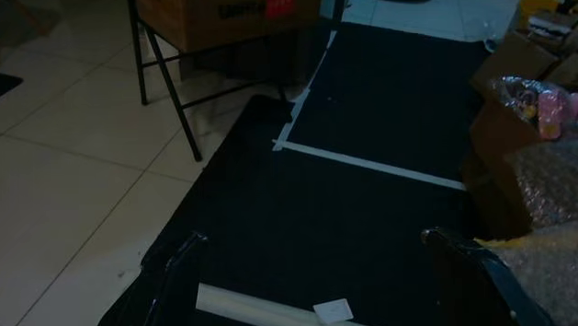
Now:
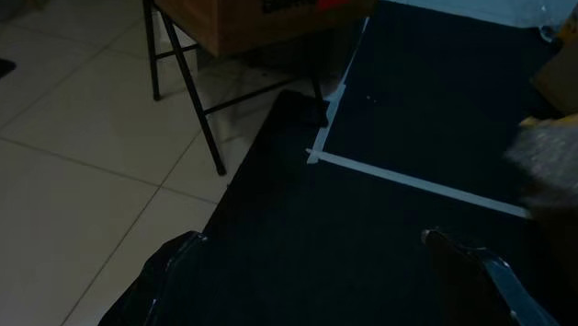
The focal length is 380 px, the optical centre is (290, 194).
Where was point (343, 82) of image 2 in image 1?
[308, 87]
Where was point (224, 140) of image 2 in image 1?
[202, 134]
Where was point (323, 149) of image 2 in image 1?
[287, 139]
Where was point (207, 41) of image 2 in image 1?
[178, 41]
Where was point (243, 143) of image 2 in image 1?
[218, 136]
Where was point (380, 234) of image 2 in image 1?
[332, 203]
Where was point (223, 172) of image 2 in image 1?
[200, 158]
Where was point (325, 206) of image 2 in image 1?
[286, 183]
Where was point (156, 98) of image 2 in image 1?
[144, 103]
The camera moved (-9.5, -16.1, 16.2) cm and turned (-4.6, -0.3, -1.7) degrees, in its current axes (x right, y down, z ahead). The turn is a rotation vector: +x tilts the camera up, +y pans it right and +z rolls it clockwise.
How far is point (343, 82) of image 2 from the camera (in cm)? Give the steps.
Same point in image 1: (308, 87)
Lens distortion: small
Without the rotation = (308, 87) rotated by (4.6, 0.3, 1.7) degrees = (314, 54)
Disparity in x = 314 - 343 = -29 px
Pixels from centre = 314 - 290 = 24 px
Depth = (focal length * move right - pixels from centre * move ahead) / disparity = (380 * (-9.5) - 24 * 16.2) / (-29) = (-3610 - 388.8) / (-29) = -3998.8 / (-29) = 137.9 cm
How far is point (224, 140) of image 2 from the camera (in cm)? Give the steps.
Same point in image 1: (202, 134)
Lens distortion: small
Without the rotation = (202, 134) rotated by (4.6, 0.3, 1.7) degrees = (205, 100)
Disparity in y = 100 - 140 = -40 px
Pixels from centre = 100 - 194 = -94 px
Depth = (focal length * move down - pixels from centre * move ahead) / disparity = (380 * (-16.1) - (-94) * 16.2) / (-40) = (-6118 - (-1522.8)) / (-40) = -4595.2 / (-40) = 114.9 cm
